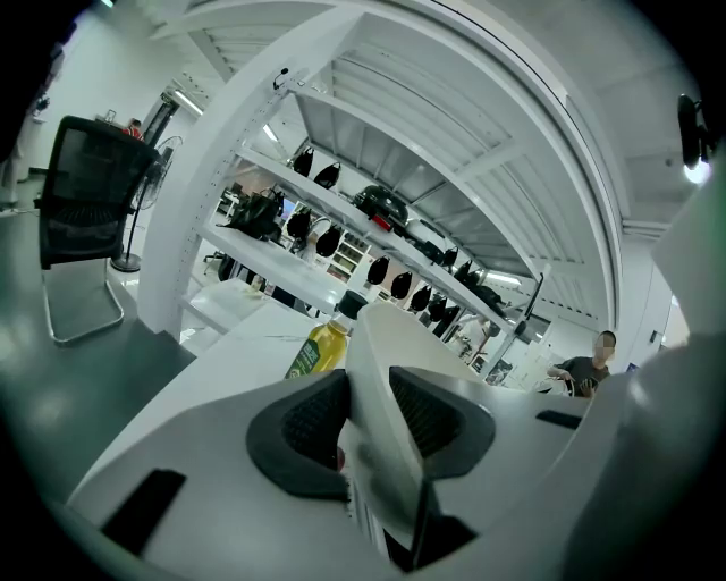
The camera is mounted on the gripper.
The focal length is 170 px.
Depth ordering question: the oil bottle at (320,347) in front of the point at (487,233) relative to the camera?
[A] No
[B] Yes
B
